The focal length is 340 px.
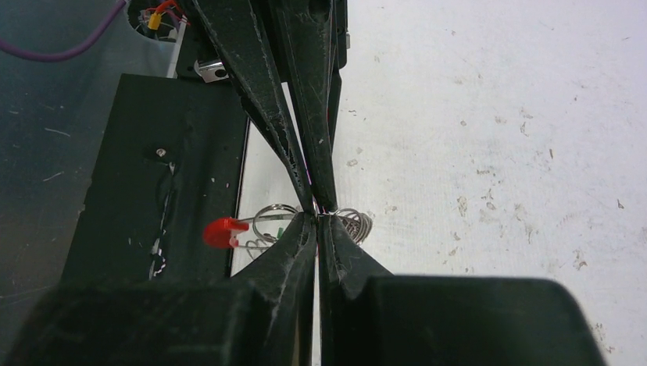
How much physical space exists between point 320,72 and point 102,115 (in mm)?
304

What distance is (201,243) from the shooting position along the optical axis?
304mm

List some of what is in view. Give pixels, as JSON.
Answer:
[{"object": "single red sleeve", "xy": [223, 232]}, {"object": "keyring", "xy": [356, 225]}]

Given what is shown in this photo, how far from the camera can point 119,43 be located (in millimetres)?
366

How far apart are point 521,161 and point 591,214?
92 mm

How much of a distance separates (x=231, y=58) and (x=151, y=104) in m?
0.267

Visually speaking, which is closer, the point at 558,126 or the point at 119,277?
the point at 119,277

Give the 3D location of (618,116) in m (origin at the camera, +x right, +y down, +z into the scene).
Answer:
(0.375, -0.084, 0.425)

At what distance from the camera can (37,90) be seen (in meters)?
0.333

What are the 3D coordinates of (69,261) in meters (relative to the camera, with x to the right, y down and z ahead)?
(-0.215, 0.067, 0.284)

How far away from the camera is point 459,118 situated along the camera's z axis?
1.284 ft

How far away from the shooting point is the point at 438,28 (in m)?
0.438

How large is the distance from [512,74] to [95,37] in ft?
1.594

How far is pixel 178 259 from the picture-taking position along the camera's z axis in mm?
297

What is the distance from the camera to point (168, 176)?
320mm

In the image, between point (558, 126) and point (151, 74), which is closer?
point (151, 74)

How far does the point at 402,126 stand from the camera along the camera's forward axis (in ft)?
1.238

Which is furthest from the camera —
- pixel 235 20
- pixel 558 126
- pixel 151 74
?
pixel 558 126
